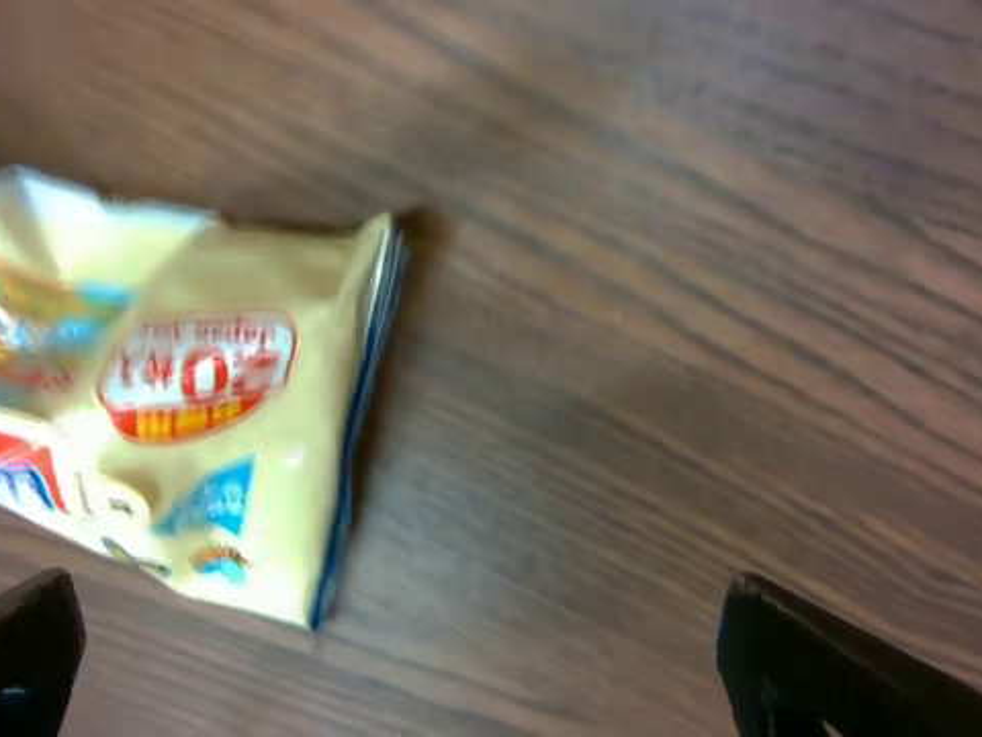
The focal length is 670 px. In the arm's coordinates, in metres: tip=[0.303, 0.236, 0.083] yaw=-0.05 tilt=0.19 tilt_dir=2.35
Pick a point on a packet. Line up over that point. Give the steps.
Packet: at (54, 351)
Spot straight below the gripper: (442, 393)
Gap right in the picture ~ -0.098 m
Gap up in the picture ~ 0.013 m
Picture right, in the arm's axes = (cos(yaw), sin(yaw)) = (cos(-0.05), sin(-0.05)) = (0.999, -0.050)
Picture up, in the arm's axes = (-sin(yaw), cos(yaw)) = (0.050, 0.999)
Move = gap right * picture right + gap up * picture up = -0.098 * (0.999, -0.050) + 0.013 * (0.050, 0.999) = (-0.097, 0.018) m
Goal = tip + move = (0.303, 0.236) + (-0.097, 0.018) = (0.206, 0.254) m
Distance to move = sqrt((-0.097)**2 + 0.018**2) = 0.099 m
Already lined up (within 0.02 m)? 0.099 >= 0.02, so no
